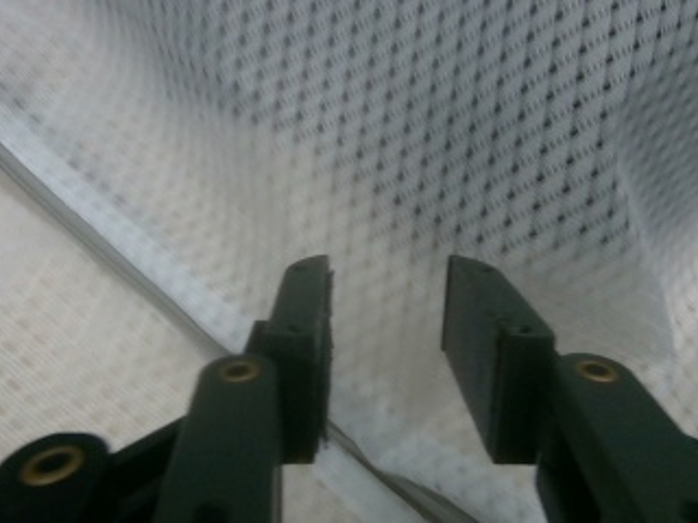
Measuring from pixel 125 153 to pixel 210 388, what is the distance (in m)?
0.137

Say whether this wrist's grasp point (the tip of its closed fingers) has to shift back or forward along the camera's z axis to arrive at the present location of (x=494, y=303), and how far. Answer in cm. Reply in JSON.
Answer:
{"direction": "back", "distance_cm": 2.8}

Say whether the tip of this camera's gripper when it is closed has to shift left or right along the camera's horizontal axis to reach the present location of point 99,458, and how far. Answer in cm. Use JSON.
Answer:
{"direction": "left", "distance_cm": 3.8}

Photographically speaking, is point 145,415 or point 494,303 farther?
point 145,415

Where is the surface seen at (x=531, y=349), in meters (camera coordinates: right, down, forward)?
(0.029, 0.014, 0.075)

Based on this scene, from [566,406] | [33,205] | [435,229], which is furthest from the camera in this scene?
[33,205]

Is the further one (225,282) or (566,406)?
(225,282)

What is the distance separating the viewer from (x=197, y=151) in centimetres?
16.8

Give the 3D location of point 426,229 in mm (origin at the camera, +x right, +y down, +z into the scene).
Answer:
(21, -9, 130)

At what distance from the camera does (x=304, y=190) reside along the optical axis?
0.148 meters

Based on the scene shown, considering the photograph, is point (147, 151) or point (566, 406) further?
point (147, 151)

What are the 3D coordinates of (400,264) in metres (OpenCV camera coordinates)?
(0.014, 0.001, 0.133)

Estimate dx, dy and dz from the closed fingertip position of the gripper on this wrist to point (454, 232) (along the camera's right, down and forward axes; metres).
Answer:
(0.020, -0.014, 0.013)

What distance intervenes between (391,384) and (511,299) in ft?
0.198

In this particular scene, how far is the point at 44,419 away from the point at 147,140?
10.0cm

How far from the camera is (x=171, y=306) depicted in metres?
0.156

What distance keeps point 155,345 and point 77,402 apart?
2.9 cm

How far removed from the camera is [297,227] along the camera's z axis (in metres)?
0.149

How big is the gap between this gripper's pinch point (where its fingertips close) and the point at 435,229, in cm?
2.7

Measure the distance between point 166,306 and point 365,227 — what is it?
0.072 metres

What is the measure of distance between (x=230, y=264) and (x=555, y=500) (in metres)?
0.121

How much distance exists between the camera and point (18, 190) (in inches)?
6.67

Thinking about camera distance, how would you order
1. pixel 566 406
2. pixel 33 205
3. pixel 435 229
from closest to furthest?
1. pixel 566 406
2. pixel 435 229
3. pixel 33 205

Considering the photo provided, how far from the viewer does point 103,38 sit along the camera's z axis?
0.584 feet

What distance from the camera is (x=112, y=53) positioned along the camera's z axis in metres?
0.177

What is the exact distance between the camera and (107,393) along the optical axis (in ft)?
0.486

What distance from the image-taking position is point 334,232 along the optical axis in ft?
0.468
